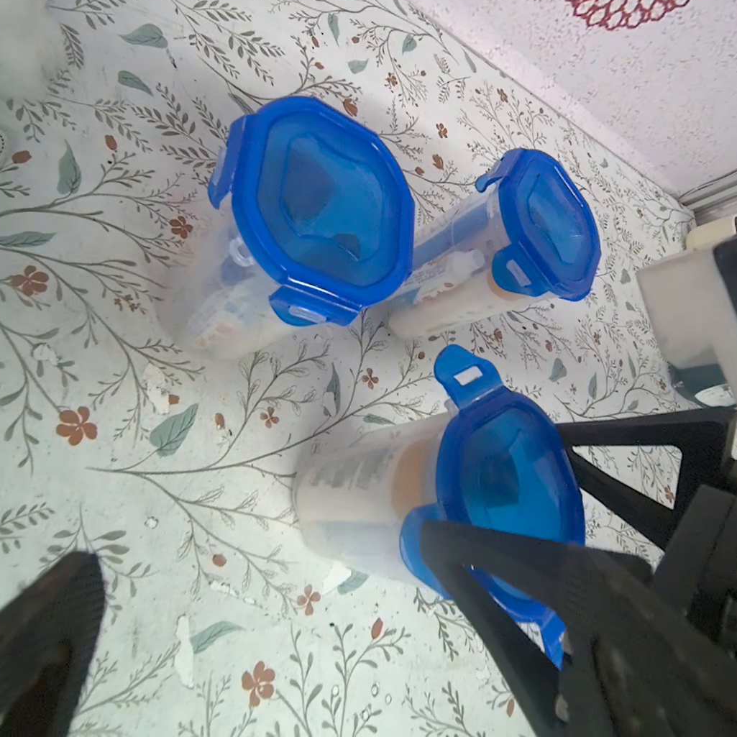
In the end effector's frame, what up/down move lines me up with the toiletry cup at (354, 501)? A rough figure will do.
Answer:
The gripper should go 105 mm down.
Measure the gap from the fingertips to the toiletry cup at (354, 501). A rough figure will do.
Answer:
Looks like 153 mm.
